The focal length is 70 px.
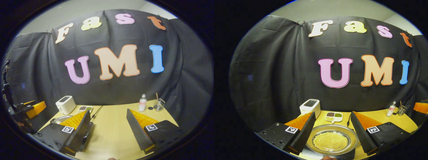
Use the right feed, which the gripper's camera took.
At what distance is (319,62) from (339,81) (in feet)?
0.870

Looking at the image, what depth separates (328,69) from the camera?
2.053ft

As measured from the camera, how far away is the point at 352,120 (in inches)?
4.69

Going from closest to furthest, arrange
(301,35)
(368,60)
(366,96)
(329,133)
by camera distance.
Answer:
(329,133)
(368,60)
(366,96)
(301,35)

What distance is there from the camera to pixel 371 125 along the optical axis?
0.214 feet

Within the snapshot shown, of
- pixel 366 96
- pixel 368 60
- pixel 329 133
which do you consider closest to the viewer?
pixel 329 133

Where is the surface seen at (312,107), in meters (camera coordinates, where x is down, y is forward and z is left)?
(0.242, 0.514, 0.074)

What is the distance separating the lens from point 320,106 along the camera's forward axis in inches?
27.87

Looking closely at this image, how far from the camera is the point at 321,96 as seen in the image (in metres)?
0.693

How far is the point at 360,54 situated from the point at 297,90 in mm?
754

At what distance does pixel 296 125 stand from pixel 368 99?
671mm

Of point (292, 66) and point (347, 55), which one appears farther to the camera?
point (292, 66)

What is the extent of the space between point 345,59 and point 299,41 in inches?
23.77

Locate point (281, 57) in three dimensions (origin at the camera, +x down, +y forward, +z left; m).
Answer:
(-0.253, 0.615, 0.407)

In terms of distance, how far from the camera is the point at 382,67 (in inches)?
17.27

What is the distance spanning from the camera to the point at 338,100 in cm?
64.1

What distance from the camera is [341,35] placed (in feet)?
1.801

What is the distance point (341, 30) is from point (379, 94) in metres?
0.835

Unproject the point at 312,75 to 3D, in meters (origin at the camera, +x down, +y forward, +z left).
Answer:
(-0.053, 0.693, 0.085)

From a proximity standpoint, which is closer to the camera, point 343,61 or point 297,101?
point 343,61

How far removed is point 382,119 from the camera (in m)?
0.354

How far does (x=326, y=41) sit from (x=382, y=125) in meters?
0.756

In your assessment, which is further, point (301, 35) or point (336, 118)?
point (301, 35)
